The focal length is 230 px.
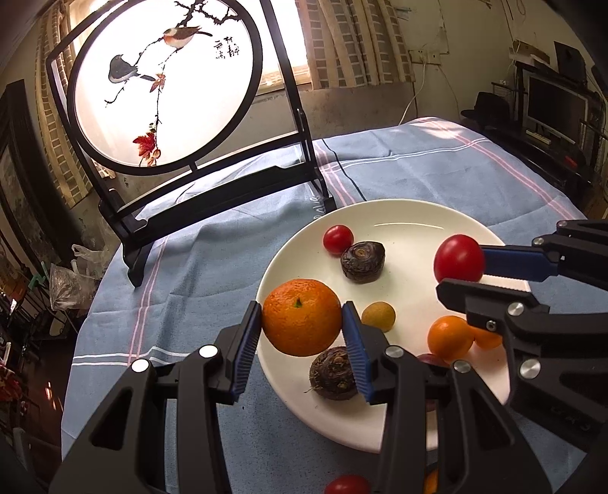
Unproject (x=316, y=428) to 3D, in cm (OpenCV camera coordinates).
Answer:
(1.0, 11.1, 11.4)

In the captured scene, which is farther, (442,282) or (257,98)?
(257,98)

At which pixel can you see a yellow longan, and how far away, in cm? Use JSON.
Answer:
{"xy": [378, 316], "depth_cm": 17.2}

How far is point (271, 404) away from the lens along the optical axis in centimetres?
16.1

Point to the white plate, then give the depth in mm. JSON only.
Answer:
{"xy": [399, 207], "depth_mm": 256}

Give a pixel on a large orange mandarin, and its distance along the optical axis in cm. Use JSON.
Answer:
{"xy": [302, 323], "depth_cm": 10.6}

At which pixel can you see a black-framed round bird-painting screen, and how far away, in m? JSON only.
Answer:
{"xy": [163, 84], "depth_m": 0.213}

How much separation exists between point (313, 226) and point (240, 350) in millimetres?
193

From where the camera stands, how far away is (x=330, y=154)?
1.471 feet

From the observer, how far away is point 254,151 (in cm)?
31.0

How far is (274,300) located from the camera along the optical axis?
4.61 inches

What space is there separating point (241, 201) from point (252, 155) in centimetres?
7.5

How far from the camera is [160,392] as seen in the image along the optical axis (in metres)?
0.061

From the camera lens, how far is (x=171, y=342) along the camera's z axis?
219 millimetres

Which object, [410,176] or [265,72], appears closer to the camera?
[410,176]

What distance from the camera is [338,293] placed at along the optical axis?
0.222 meters

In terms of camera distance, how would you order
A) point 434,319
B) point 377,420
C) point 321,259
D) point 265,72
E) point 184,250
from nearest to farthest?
point 377,420 < point 434,319 < point 321,259 < point 184,250 < point 265,72

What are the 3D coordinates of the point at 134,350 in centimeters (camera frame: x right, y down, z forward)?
(-21.0, 12.7, 22.0)

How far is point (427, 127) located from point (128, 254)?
2.386ft

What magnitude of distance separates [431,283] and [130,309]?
396 millimetres

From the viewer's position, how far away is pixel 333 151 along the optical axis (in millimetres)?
455
